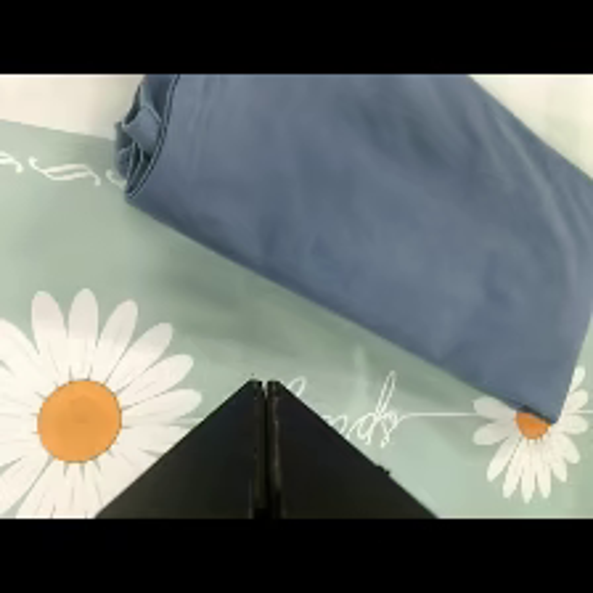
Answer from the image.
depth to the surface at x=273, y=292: 13.6 inches
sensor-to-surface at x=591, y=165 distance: 18.7 inches
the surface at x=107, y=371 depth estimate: 11.9 inches
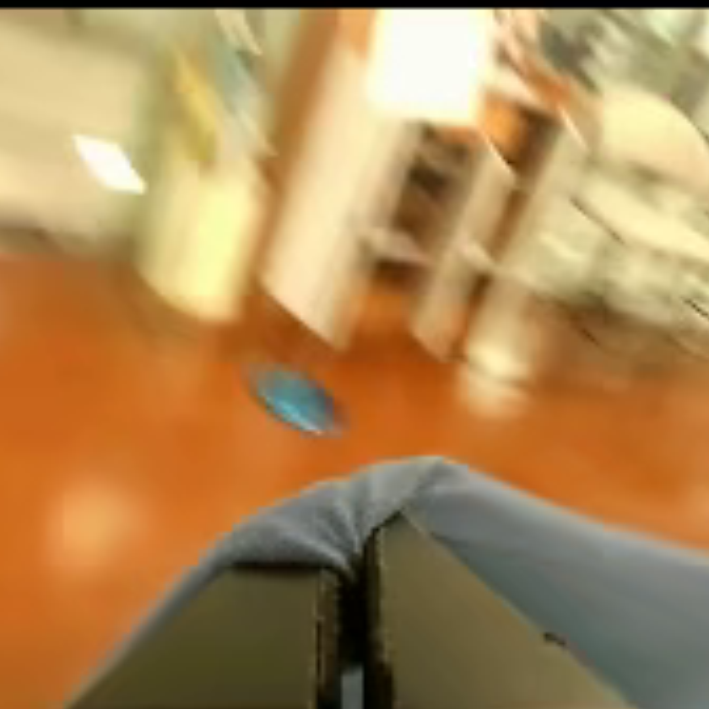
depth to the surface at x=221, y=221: 148.3 inches
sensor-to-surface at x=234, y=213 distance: 147.7 inches
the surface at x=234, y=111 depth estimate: 141.6 inches
